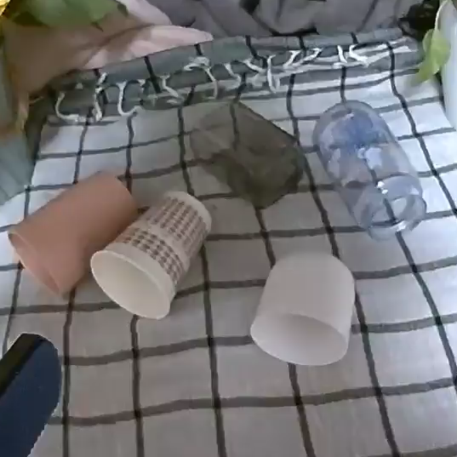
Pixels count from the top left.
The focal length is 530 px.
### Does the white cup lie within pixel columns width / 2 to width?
yes

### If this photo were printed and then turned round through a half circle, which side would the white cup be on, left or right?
left

